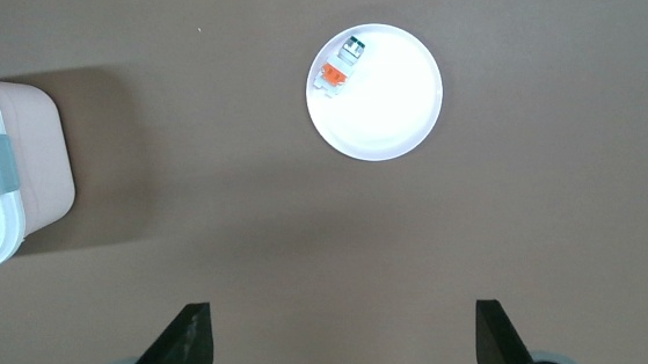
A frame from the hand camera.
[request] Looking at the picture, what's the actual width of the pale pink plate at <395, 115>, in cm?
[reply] about 18.7 cm
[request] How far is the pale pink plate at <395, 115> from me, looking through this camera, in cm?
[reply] about 62.6 cm
